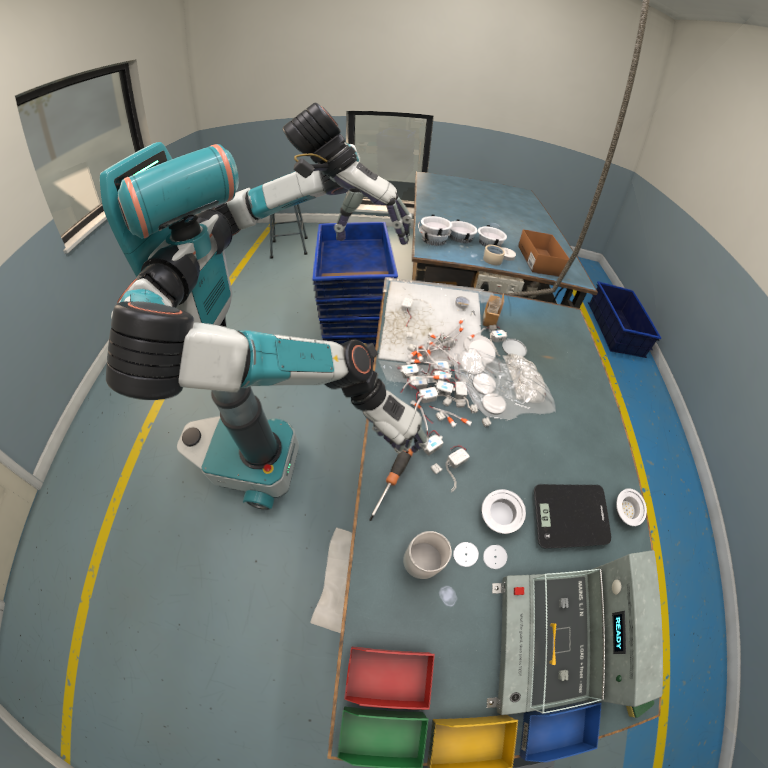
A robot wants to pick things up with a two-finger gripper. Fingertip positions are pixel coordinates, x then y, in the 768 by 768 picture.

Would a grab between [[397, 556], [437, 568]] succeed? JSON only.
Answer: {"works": false, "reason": "slips"}

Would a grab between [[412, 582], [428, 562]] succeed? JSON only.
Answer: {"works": true}

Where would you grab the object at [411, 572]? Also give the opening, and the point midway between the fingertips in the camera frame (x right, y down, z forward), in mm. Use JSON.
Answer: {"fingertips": [[412, 544], [417, 580]], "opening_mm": 76, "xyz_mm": [62, 352, 631]}

